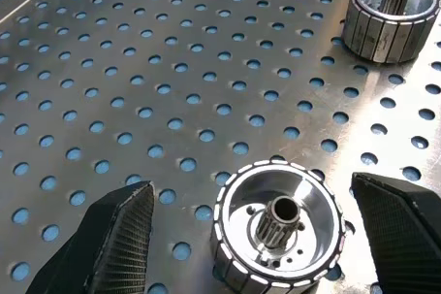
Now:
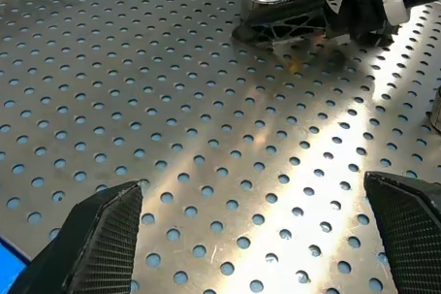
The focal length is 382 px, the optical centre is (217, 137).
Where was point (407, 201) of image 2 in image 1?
on the gripper
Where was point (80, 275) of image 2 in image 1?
on the gripper
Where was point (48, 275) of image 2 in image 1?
on the gripper
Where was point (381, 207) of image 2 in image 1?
on the gripper
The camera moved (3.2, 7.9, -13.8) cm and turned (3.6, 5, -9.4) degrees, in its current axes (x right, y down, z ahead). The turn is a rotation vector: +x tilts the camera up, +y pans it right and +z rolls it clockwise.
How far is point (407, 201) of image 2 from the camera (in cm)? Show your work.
Match in image 1: it moves with the camera, so can't triangulate
Depth ~ 8.4 cm
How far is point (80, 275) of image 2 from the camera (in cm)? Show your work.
Match in image 1: it moves with the camera, so can't triangulate
Depth ~ 6.5 cm
